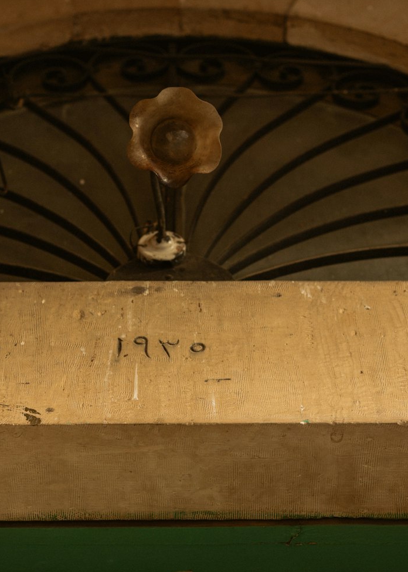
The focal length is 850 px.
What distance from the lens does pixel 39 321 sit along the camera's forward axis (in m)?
1.81

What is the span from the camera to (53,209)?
242cm

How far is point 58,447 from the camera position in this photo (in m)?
1.64

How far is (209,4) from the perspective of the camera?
2.83 m

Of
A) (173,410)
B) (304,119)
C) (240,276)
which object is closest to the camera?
(173,410)

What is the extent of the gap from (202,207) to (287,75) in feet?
2.20

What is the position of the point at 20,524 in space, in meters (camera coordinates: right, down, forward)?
(-0.38, 0.49, 1.77)

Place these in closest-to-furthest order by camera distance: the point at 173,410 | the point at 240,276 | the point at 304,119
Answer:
the point at 173,410 < the point at 240,276 < the point at 304,119

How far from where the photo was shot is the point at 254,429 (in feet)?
5.32

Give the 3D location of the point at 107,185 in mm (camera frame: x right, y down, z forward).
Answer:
(-286, -300, 2515)

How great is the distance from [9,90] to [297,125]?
928 millimetres

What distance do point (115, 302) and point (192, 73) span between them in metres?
1.23

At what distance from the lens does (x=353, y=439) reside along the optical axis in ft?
5.41

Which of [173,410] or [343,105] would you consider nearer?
[173,410]

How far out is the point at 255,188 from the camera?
8.14 feet

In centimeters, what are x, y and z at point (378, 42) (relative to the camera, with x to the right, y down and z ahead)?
(56, -78, 274)

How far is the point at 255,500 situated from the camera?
5.73ft

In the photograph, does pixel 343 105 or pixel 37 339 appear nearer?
pixel 37 339

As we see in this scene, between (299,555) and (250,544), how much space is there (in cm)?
11

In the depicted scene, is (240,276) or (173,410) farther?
(240,276)

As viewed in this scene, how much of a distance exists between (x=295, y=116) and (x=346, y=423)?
1357 millimetres

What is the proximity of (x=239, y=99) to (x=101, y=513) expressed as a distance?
1525 millimetres

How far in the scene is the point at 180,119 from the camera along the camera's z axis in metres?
1.85
